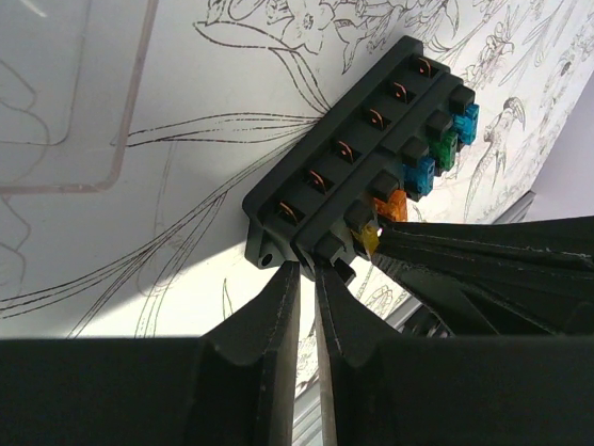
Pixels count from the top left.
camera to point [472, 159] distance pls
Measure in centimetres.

31

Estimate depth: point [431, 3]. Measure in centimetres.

16

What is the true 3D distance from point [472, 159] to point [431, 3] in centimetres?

18

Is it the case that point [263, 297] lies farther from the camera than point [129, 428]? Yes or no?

Yes

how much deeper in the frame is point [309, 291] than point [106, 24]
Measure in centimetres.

13

